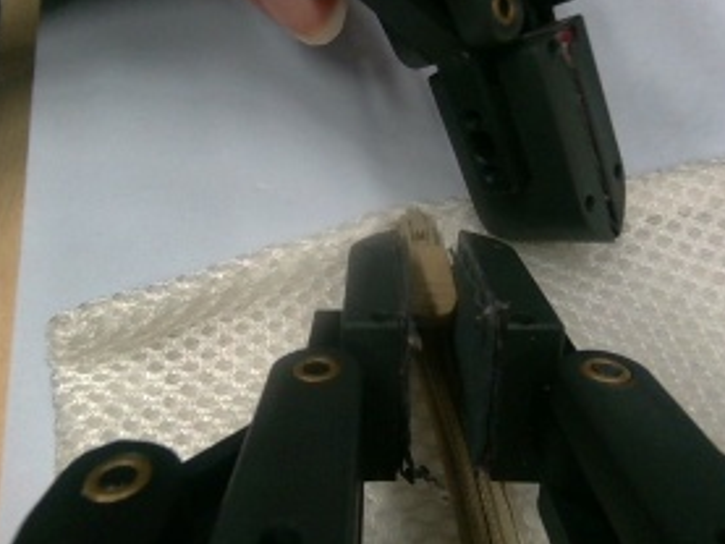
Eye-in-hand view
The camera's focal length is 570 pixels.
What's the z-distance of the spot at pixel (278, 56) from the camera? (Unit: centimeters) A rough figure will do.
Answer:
around 16 cm
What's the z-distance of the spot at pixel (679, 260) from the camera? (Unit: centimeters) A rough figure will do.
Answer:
around 12 cm
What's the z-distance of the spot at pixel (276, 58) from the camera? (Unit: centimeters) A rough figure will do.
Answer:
around 16 cm
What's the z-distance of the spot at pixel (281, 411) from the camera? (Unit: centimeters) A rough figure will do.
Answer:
around 6 cm
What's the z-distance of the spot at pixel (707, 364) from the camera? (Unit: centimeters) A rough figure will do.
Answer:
around 11 cm
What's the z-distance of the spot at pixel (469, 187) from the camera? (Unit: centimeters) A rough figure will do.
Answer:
around 10 cm
